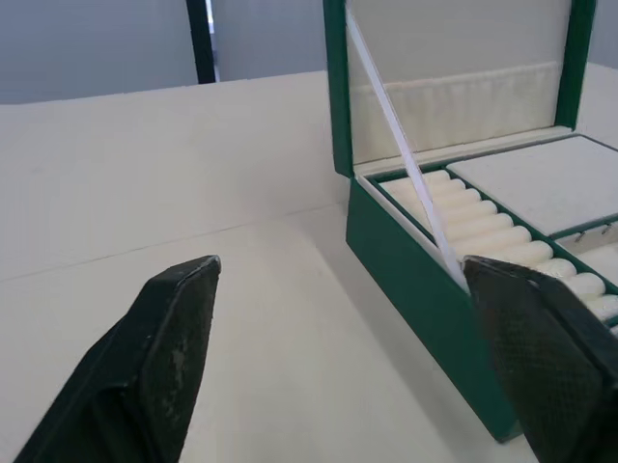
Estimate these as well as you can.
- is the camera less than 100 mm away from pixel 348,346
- no
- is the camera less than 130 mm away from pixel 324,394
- no
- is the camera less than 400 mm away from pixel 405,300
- yes
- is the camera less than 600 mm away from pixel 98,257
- yes
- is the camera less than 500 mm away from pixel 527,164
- yes
